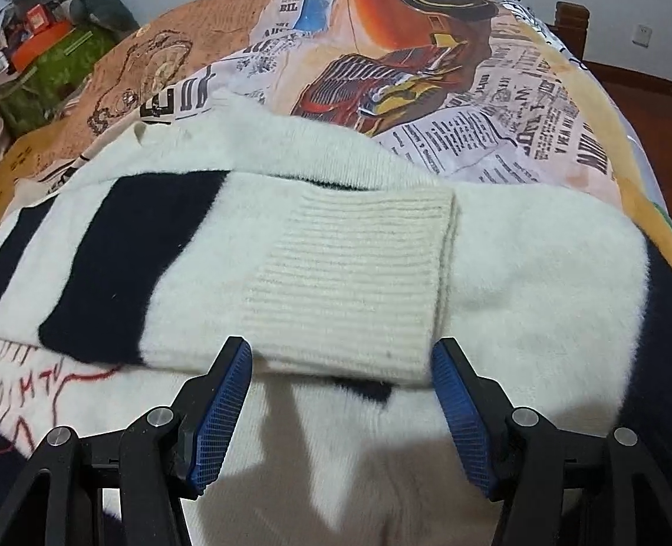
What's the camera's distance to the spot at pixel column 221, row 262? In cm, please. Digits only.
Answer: 15.0
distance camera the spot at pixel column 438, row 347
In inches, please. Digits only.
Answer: 4.2
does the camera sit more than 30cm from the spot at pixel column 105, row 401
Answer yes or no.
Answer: No.
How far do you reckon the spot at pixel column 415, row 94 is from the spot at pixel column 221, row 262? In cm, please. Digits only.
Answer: 16.4
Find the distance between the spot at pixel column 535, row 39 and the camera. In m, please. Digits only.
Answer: 0.341
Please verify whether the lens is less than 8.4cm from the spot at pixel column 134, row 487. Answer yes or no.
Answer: Yes.
